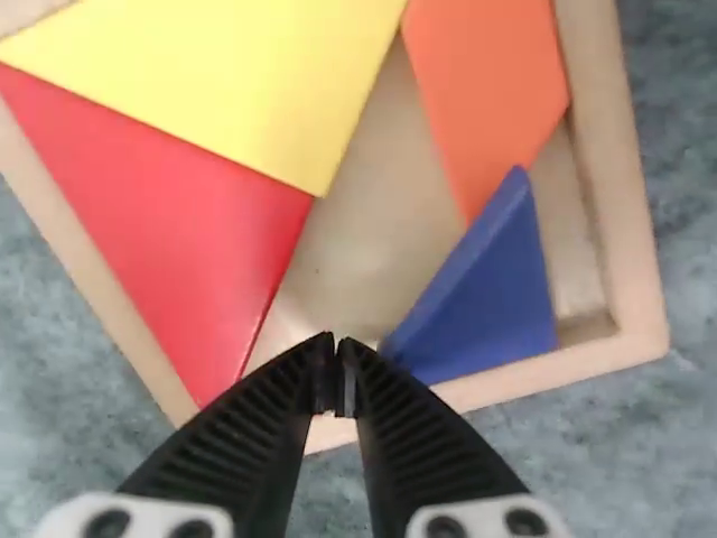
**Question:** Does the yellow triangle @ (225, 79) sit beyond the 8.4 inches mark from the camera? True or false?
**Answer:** False.

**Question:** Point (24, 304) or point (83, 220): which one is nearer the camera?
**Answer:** Point (83, 220).

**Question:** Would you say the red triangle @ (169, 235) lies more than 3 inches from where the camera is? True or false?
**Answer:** True.

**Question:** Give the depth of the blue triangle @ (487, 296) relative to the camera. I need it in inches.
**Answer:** 4.2 inches.

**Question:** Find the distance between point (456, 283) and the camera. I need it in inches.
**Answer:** 4.0 inches.

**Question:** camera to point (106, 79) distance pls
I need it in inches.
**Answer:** 3.8 inches.

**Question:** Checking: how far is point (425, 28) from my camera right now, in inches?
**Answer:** 3.6 inches.

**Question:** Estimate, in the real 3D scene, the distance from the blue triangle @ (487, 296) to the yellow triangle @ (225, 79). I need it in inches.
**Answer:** 2.6 inches.

